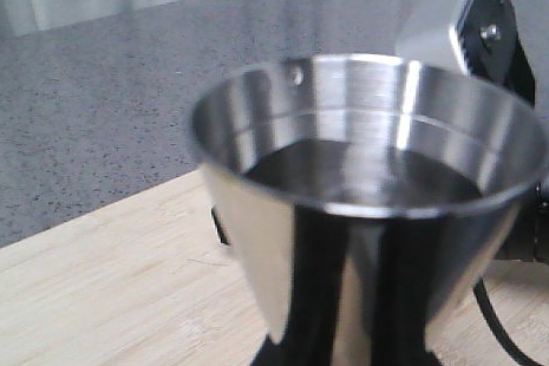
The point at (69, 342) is 0.0 cm above the work surface.
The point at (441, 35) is 12.9 cm above the work surface.
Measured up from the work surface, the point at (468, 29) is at 13.0 cm.
